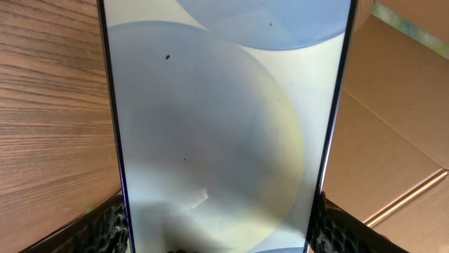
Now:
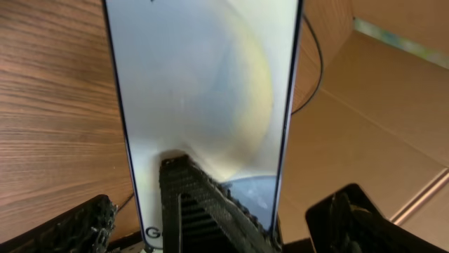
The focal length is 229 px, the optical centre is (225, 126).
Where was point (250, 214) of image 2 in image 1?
out of view
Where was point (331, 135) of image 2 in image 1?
hidden
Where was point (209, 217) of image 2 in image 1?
moved
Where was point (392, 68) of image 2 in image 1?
[404, 61]
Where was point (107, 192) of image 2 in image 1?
[102, 180]
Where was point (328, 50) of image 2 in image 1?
hidden
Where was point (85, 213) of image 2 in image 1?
on the gripper
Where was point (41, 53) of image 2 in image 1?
[23, 38]
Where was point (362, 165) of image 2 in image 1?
[359, 158]
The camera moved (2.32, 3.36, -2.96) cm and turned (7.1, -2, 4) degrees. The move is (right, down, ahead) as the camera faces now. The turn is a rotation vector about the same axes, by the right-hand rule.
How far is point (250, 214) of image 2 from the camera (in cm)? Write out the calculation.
Same point in image 1: out of view, so can't triangulate
Depth by eye ≈ 12.5 cm
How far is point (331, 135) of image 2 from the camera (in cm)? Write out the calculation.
Same point in image 1: hidden, so can't triangulate
Depth by eye ≈ 76.4 cm
